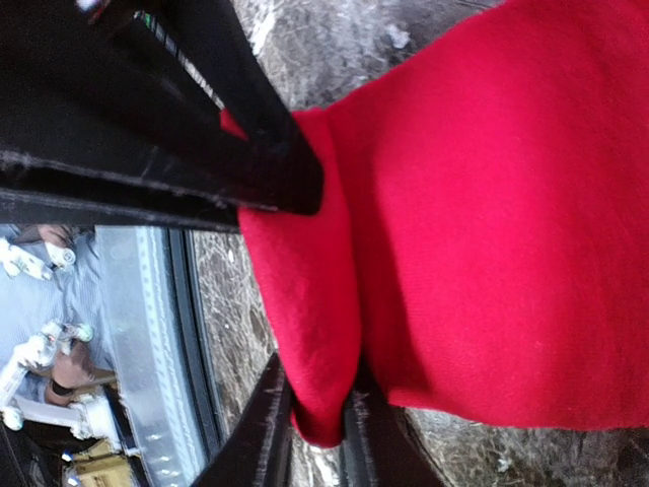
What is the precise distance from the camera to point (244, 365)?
0.143 m

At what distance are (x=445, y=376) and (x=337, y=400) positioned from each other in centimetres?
2.3

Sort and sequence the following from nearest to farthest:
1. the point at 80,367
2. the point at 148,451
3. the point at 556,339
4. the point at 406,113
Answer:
1. the point at 556,339
2. the point at 406,113
3. the point at 148,451
4. the point at 80,367

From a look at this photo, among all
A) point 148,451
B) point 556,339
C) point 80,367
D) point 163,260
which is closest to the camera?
point 556,339

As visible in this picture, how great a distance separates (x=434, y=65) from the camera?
62 mm

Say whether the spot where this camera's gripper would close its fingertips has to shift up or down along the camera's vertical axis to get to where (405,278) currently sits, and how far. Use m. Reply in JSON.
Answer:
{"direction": "up", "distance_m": 0.023}

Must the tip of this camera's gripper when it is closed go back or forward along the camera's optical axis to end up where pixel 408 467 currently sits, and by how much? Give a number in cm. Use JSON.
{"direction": "back", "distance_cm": 3.9}

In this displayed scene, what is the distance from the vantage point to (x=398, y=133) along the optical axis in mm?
70

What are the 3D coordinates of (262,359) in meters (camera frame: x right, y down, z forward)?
(-0.021, 0.045, 0.131)

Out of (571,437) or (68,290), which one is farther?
(68,290)

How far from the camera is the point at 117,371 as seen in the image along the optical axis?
54.0 cm

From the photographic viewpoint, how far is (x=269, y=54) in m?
0.113

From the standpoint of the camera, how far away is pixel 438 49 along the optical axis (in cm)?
6.1

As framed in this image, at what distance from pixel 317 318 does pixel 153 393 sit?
11.95 inches

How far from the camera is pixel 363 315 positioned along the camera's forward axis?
0.263ft

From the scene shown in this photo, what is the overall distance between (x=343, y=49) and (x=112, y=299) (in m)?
0.493

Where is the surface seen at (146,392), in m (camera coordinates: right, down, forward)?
(-0.181, 0.159, 0.323)

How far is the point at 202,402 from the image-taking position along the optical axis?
0.640 ft

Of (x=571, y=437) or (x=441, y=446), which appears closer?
(x=571, y=437)

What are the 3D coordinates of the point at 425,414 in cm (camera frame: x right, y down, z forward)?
(2.7, 4.1, 7.5)

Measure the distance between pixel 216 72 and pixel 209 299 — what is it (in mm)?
123

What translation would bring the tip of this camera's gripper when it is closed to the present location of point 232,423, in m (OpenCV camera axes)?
(-0.042, 0.060, 0.076)

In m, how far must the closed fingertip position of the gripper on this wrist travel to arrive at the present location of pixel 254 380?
0.069

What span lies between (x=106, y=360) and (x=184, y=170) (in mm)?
968

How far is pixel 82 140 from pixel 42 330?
38.49 inches

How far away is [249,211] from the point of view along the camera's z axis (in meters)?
0.072

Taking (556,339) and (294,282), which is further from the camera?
(294,282)
